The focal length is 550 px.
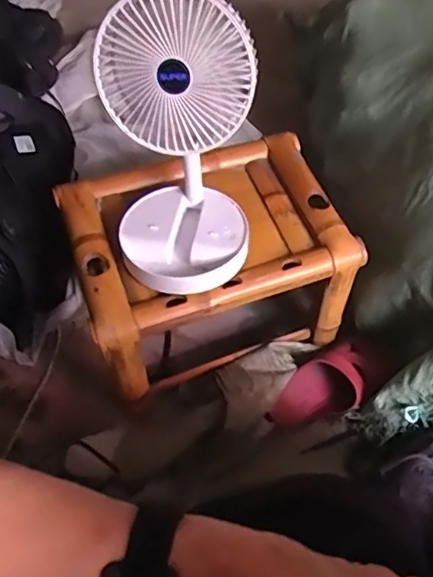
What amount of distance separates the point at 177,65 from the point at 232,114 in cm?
7.6

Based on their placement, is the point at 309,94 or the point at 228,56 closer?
the point at 228,56

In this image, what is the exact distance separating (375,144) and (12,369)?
0.666 metres

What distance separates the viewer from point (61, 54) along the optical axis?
4.200 ft

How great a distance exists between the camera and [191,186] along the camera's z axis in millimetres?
732

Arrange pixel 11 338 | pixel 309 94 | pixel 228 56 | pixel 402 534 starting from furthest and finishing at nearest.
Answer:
pixel 309 94, pixel 11 338, pixel 228 56, pixel 402 534

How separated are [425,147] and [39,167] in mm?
581

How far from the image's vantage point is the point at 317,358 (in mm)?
835

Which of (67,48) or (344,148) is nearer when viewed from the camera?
(344,148)

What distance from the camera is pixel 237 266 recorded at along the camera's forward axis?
681 mm

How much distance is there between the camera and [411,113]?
2.630 ft

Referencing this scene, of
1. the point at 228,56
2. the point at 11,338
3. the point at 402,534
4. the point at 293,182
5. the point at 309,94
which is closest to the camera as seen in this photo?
the point at 402,534

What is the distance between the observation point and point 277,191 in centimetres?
79.3

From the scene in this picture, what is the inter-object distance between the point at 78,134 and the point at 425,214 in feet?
2.259

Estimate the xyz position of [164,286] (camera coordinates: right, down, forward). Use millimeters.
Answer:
(-62, -3, 669)

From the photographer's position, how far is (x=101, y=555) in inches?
10.12

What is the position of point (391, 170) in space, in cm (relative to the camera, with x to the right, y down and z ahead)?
(25.3, -17.0, 77.8)

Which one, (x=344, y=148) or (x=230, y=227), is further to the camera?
(x=344, y=148)

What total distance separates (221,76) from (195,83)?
34 mm

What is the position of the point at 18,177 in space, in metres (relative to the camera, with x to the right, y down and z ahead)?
(-0.302, -0.170, 0.855)

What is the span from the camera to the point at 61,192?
2.479ft

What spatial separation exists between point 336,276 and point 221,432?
258 mm

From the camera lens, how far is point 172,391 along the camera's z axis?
0.855 metres
